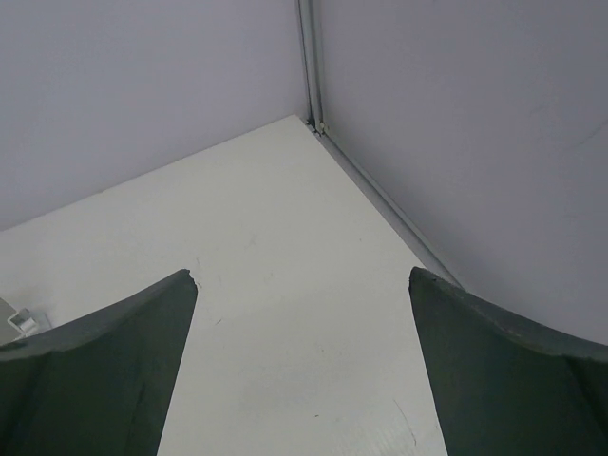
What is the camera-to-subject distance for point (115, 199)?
2.149ft

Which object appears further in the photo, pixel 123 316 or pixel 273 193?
pixel 273 193

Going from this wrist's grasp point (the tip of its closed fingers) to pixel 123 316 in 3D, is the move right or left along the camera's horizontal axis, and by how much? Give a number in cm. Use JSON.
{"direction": "left", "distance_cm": 4.5}

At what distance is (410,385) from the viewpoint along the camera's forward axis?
16.39 inches

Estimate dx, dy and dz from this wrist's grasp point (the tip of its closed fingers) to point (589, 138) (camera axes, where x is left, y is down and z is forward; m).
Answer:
(-0.230, -0.094, 0.146)

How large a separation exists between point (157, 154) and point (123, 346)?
2.174 ft

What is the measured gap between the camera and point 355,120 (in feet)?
2.098

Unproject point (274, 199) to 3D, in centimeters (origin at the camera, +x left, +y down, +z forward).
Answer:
(5.1, -5.6, 60.8)

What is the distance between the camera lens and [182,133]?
684 mm

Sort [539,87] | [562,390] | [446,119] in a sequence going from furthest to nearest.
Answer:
[446,119] > [539,87] > [562,390]

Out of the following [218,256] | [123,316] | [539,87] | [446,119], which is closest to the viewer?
[123,316]

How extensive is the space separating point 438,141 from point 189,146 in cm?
46.1

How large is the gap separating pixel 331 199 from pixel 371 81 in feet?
0.613

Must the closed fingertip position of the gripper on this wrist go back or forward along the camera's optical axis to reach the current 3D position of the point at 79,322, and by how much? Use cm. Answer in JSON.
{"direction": "back", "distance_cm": 5.8}

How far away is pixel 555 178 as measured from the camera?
33.8cm

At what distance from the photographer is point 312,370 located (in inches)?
17.30

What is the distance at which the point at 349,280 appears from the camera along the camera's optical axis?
50.3cm

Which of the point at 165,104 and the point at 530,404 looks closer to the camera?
the point at 530,404

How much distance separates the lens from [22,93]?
1.733 feet

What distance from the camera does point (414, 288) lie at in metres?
0.143

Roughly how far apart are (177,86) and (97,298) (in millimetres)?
362

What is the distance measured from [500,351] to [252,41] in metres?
0.660

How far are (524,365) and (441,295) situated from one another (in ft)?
0.143

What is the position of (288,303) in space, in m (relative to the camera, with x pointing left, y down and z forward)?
(0.022, 0.094, 0.495)

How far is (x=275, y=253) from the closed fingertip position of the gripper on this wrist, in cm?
39.7

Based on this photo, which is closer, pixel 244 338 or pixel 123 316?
pixel 123 316

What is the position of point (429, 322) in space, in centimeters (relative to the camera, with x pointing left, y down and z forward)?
(-4.2, 3.0, 12.5)
